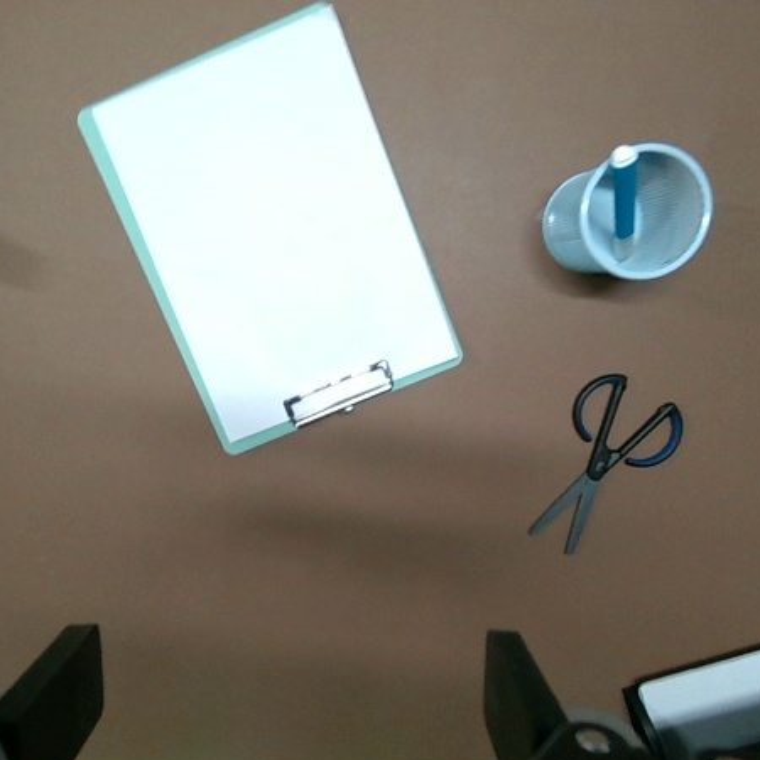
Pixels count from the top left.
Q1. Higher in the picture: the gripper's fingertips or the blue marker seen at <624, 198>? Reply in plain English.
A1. The blue marker seen at <624, 198> is higher in the picture.

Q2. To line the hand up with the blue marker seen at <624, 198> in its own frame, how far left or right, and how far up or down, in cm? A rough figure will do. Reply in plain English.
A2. To line the gripper up with the blue marker seen at <624, 198> in its own frame, it should move 21 centimeters to the right and 17 centimeters up.

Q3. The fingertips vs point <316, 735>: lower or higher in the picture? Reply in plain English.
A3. The fingertips are higher in the picture.

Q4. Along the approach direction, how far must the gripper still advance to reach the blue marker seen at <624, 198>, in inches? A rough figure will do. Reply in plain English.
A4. The forward offset of the blue marker seen at <624, 198> from the gripper's fingertips along the gripper's axis is 12 inches.

